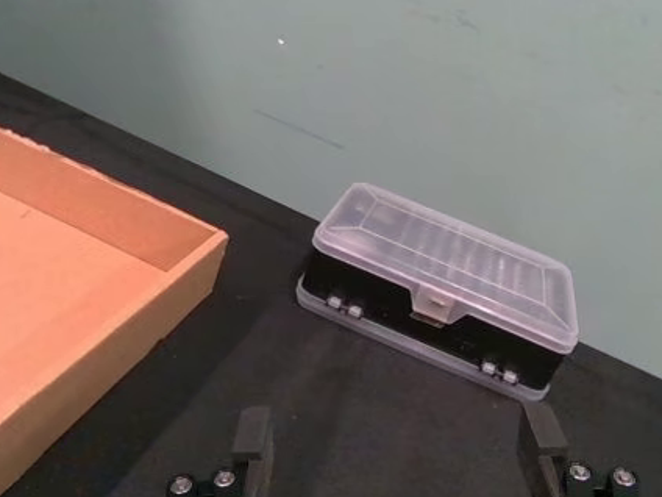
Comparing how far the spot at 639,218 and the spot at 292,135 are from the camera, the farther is the spot at 292,135.
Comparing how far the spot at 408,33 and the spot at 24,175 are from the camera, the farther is the spot at 408,33.
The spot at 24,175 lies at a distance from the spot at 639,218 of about 56.9cm.
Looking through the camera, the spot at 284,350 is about 33.1cm away.
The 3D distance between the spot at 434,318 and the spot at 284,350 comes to 8.4cm.
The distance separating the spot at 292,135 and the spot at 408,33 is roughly 18.7cm.
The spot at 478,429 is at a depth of 32.6cm.
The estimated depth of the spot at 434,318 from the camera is 34.4cm.
